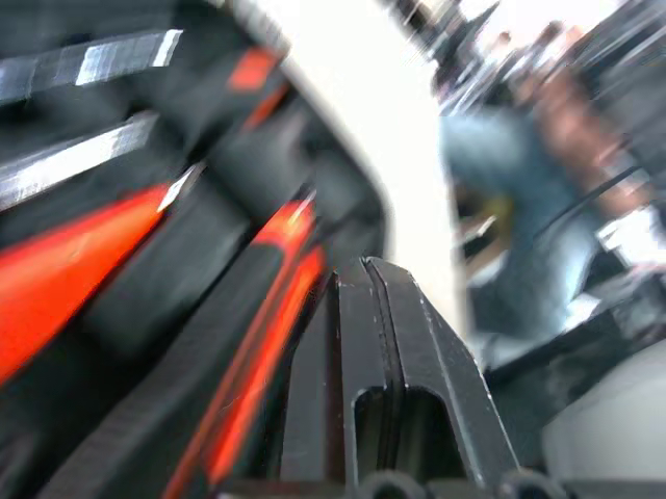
Where along the depth axis is the spot at pixel 388,288, counting from the camera?
(a) 10.9 centimeters
(b) 7.1 centimeters
(b)
Is the gap between the camera and the spot at pixel 131,439 smaller than 3 centimeters?
(a) No
(b) Yes
(a)
Camera-to-spot at pixel 29,395 range?
(a) 7.3 centimeters
(b) 5.0 centimeters
(a)
